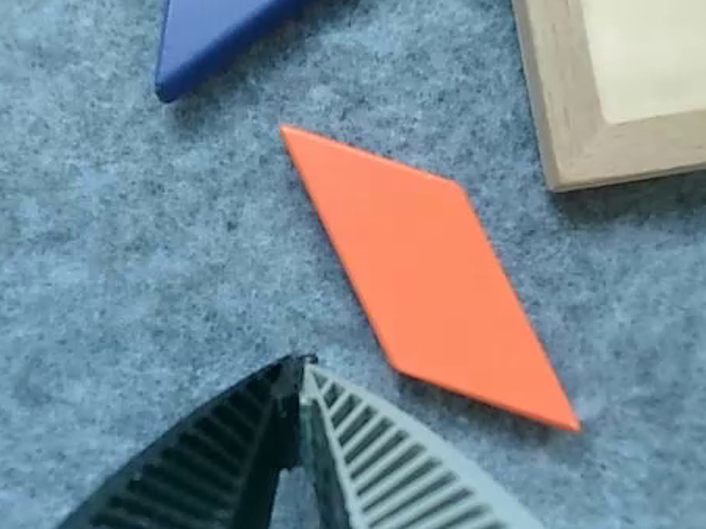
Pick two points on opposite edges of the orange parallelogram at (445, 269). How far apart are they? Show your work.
Real size ~ 2.5 cm
Edge pixels: (363, 311), (492, 246)
Apparent size = sqrt((492 - 363)**2 + (311 - 246)**2) = 144 px
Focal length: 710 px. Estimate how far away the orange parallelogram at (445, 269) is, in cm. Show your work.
Depth = focal length * real size / apparent size = 710 * 2.5 / 144 = 12.3 cm
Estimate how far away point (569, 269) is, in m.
0.131
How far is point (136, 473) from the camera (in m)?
0.095
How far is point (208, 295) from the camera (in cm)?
13.3
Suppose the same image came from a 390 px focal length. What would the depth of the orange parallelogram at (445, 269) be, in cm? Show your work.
Depth = focal length * real size / apparent size = 390 * 2.5 / 144 = 6.8 cm
